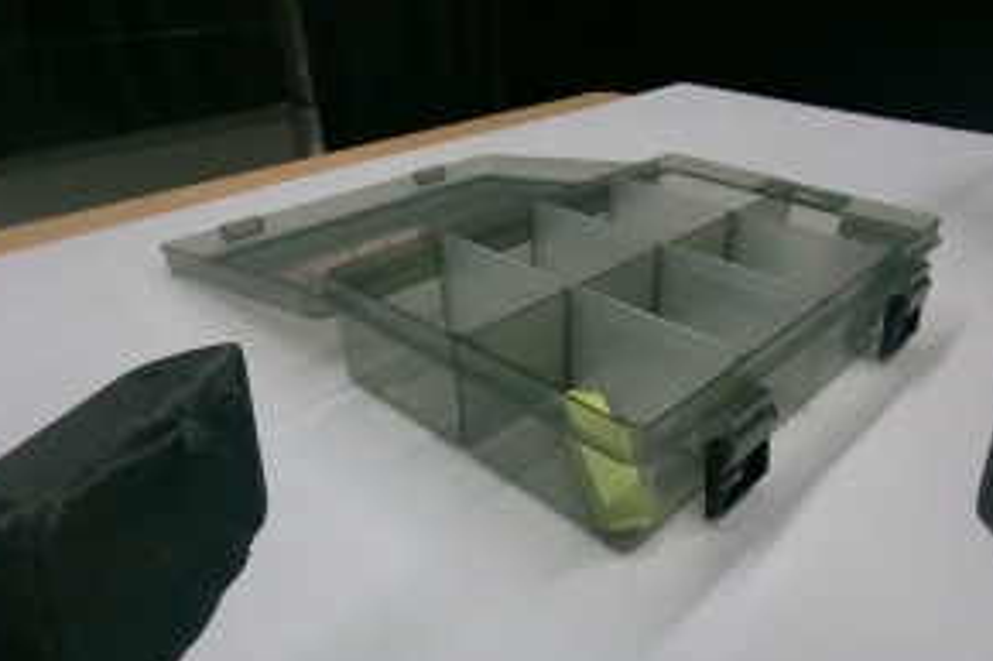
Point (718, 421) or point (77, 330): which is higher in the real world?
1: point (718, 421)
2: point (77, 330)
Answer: 1
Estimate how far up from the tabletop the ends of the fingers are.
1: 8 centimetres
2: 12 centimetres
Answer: 1
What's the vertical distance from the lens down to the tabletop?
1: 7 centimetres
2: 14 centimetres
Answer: 2
